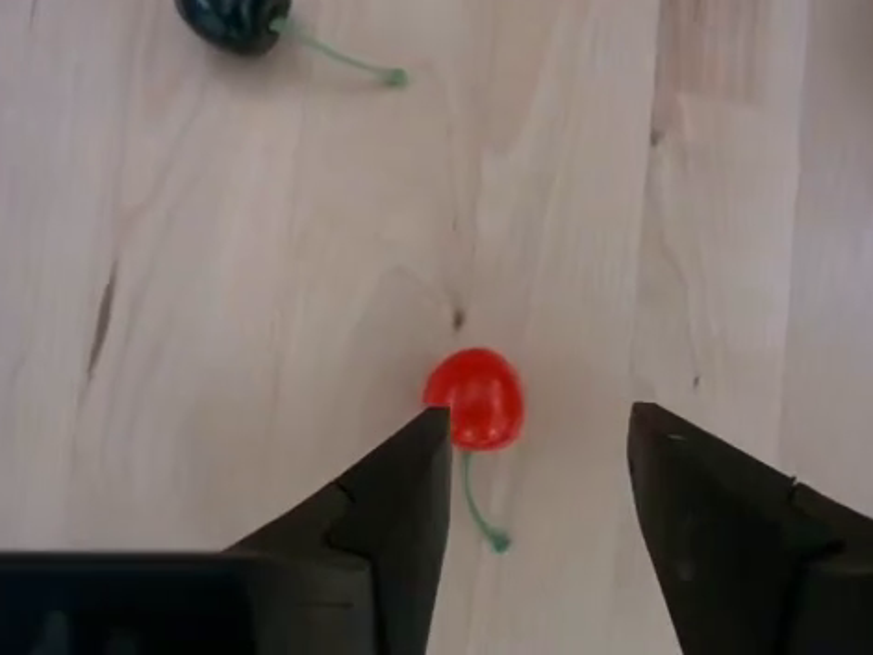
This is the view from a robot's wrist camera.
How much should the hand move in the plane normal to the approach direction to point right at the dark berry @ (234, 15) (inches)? 2.6 left / 3.0 up
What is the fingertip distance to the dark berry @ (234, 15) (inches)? 4.6
